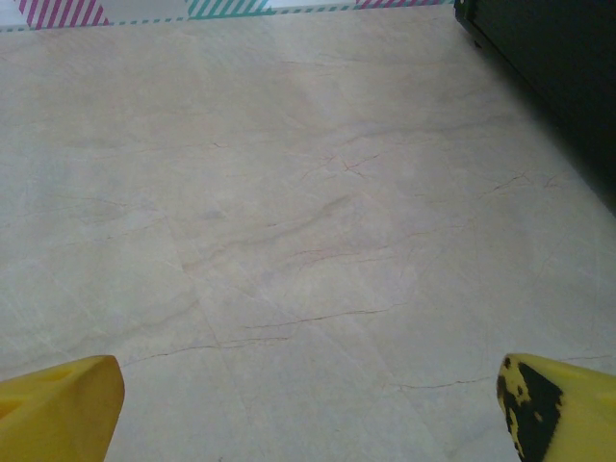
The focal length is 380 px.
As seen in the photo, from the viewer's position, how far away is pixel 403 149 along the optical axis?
23.2 centimetres

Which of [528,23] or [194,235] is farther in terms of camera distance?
[528,23]

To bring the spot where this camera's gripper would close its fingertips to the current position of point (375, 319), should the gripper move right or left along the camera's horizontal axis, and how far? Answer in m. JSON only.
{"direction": "right", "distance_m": 0.030}

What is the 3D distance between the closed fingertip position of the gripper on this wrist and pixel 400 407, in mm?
69

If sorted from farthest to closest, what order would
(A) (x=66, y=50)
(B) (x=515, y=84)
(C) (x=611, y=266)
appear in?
(A) (x=66, y=50), (B) (x=515, y=84), (C) (x=611, y=266)

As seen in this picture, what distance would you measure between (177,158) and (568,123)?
231 mm

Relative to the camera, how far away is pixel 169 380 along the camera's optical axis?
15.5 cm

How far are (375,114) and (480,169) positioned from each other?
80 millimetres

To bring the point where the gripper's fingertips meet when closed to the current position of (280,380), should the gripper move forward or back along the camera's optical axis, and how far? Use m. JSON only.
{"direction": "forward", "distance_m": 0.059}

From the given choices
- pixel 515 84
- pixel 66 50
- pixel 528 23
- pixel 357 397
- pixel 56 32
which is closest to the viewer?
pixel 357 397

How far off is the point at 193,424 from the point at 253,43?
0.997 feet

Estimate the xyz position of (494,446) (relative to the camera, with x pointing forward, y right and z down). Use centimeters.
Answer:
(13.3, 6.8, 7.6)

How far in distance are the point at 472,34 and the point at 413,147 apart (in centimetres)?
13.5

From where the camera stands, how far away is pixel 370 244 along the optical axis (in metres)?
0.190

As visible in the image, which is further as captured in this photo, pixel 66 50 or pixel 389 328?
pixel 66 50

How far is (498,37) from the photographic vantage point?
259 millimetres

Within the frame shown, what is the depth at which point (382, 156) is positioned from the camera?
0.230m

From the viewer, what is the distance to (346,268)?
0.600 feet

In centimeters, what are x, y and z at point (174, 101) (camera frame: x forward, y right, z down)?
(28.1, -9.6, -9.8)

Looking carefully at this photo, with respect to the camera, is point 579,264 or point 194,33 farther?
point 194,33

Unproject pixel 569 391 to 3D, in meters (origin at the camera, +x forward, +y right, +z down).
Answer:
(0.071, 0.050, 0.030)

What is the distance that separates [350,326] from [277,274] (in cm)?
4.3

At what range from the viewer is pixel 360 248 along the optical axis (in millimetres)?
189

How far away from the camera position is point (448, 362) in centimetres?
15.2

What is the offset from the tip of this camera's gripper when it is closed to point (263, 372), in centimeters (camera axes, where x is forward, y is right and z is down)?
(6.1, -1.8, 2.2)

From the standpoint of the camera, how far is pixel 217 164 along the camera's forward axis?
23.5 cm

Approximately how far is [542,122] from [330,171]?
5.58 inches
